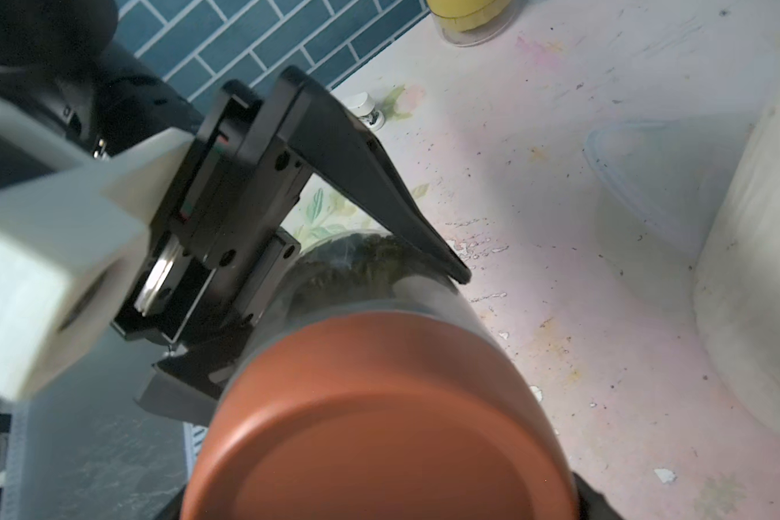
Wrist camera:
[INFO] the reddish-brown lid vert. offset from the tool axis, wrist cam: 2.1 cm up
[INFO] lateral correction for the reddish-brown lid: 0.1 cm right
[INFO] camera depth of the reddish-brown lid: 7.4 cm
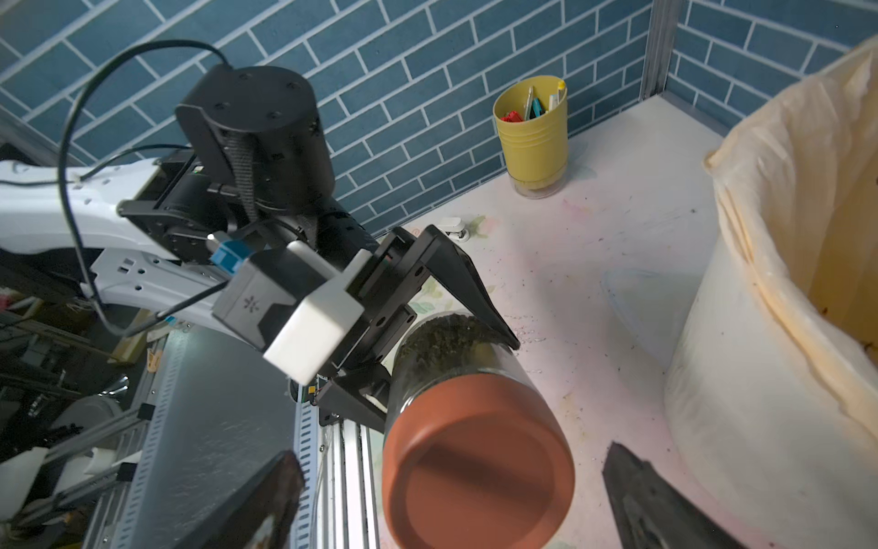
[INFO] the reddish-brown lid vert. offset from the tool axis, wrist cam: 2.7 cm down
[INFO] lateral correction for the reddish-brown lid: 1.2 cm right
[INFO] camera depth of the reddish-brown lid: 12.0 cm
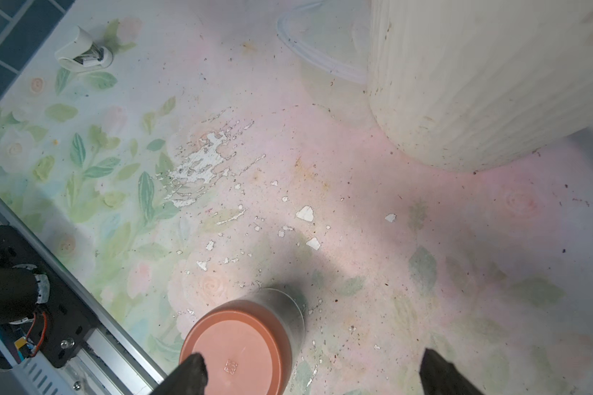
[INFO] lateral correction for the reddish-brown lid: 5.0 cm left
[INFO] camera depth of the reddish-brown lid: 17.8 cm
